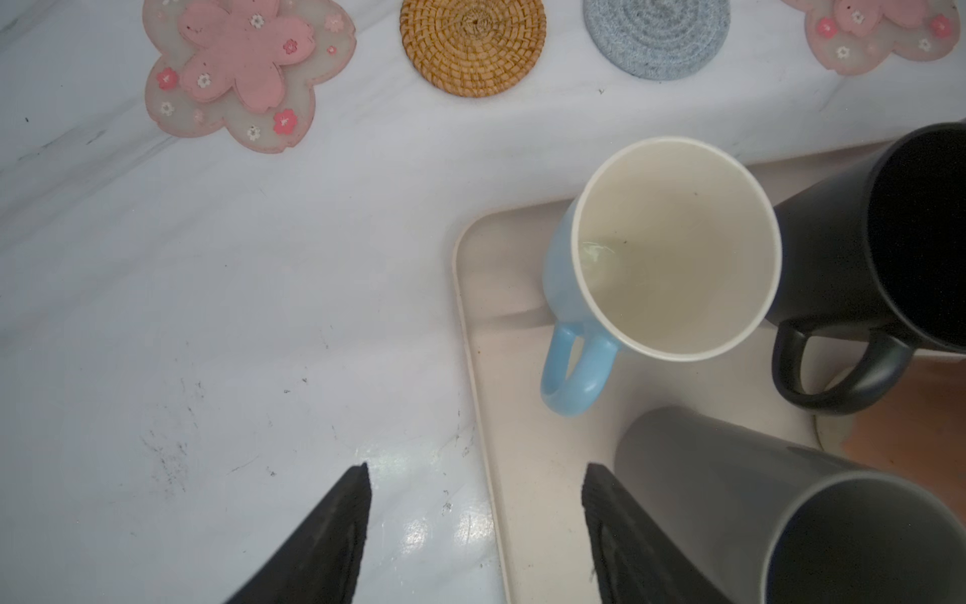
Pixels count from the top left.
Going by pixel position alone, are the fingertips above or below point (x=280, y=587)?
Above.

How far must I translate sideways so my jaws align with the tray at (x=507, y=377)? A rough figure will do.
Right by 2 cm.

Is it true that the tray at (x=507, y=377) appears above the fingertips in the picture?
Yes.

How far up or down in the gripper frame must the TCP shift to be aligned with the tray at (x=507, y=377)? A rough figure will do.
Down by 6 cm.

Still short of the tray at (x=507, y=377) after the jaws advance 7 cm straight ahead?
Yes.

